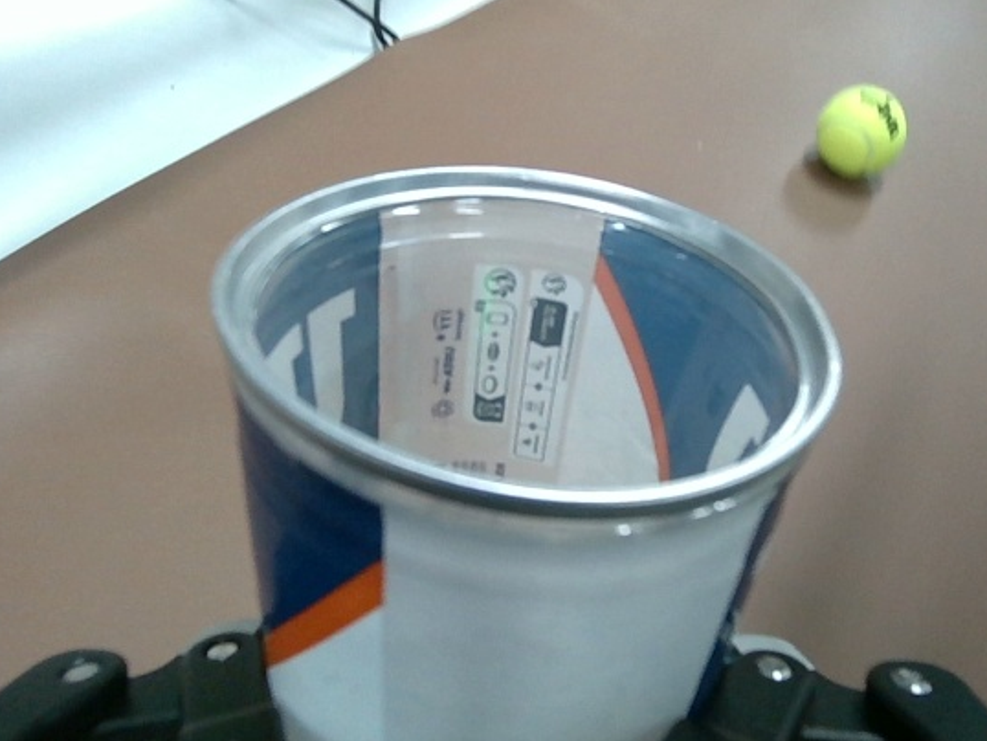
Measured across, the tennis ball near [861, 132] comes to 65 millimeters.
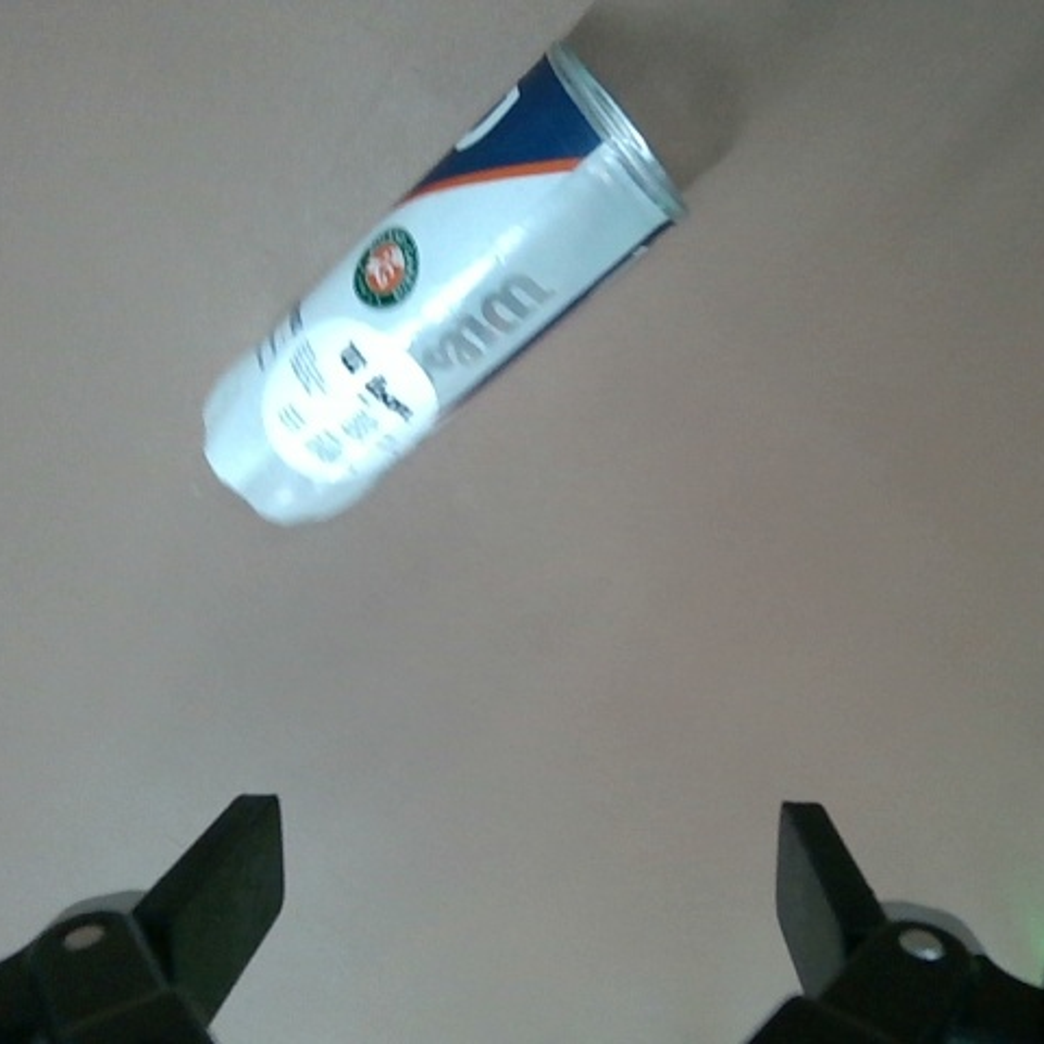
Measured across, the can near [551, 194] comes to 66 millimeters.
